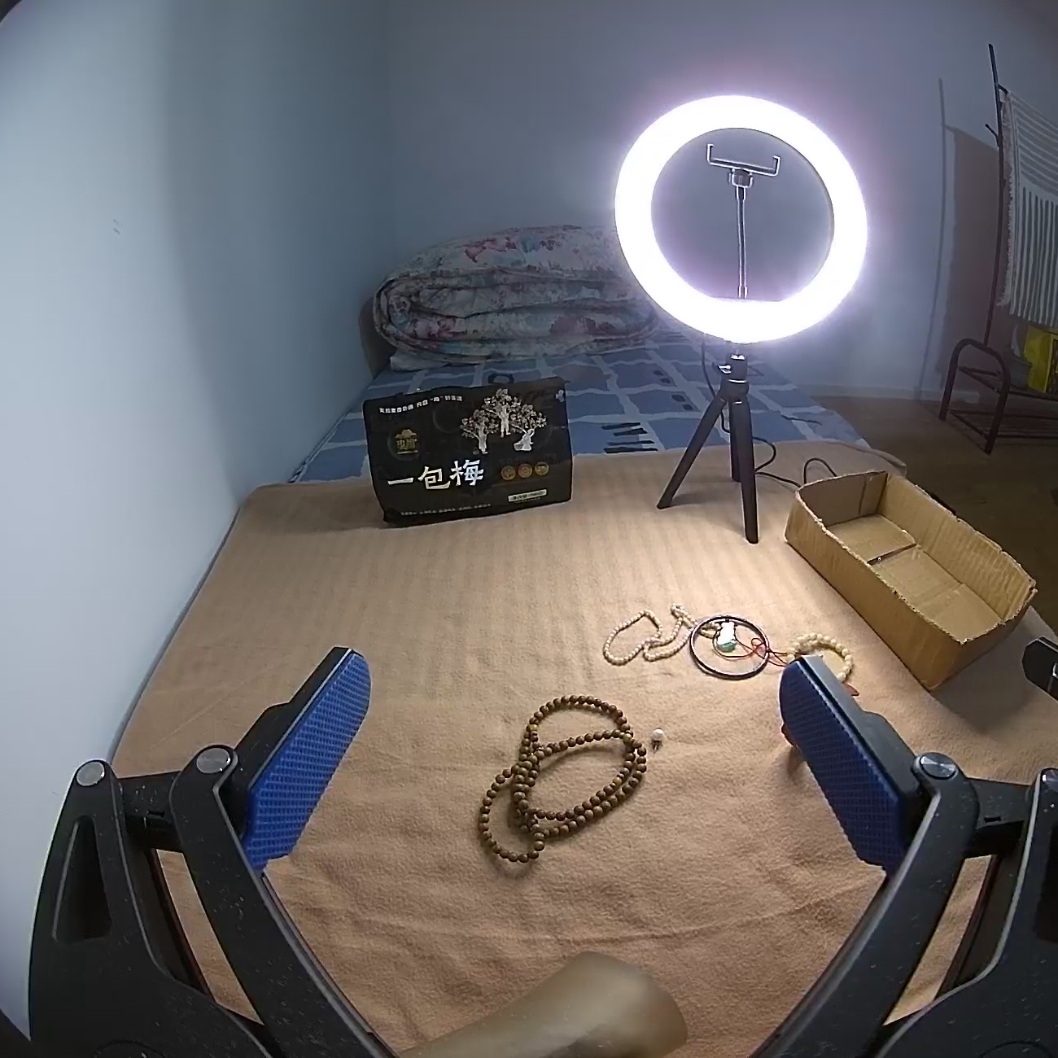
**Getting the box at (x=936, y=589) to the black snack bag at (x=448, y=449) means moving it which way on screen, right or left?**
left

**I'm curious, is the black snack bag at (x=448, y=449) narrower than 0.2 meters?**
yes

